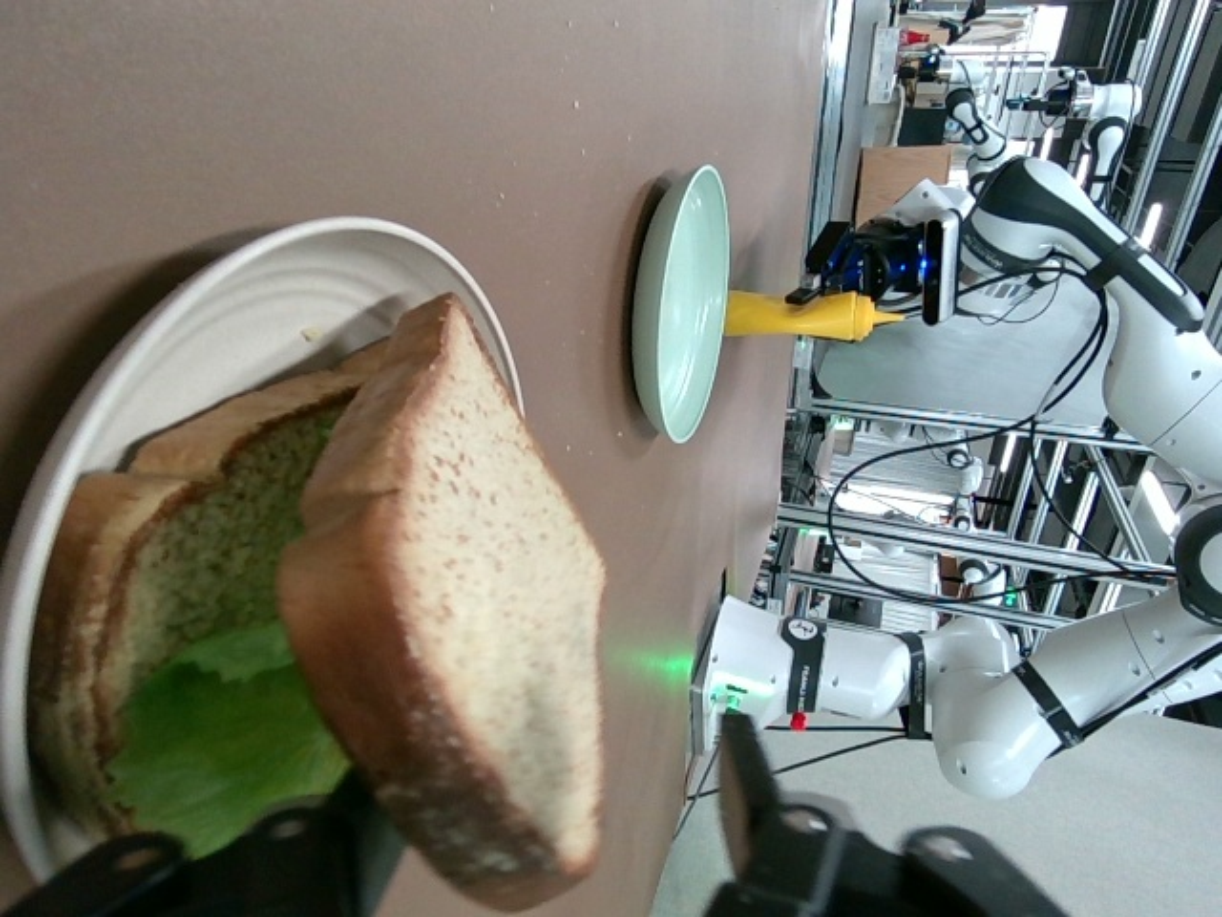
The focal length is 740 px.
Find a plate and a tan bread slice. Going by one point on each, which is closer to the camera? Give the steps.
Plate: at (308, 295), depth ≈ 20.4 cm
Tan bread slice: at (443, 577), depth ≈ 13.8 cm
Depths: 13.8 < 20.4
Closer to the camera: tan bread slice
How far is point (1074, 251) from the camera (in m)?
0.65
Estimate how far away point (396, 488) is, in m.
0.14
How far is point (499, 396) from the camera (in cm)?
21.0
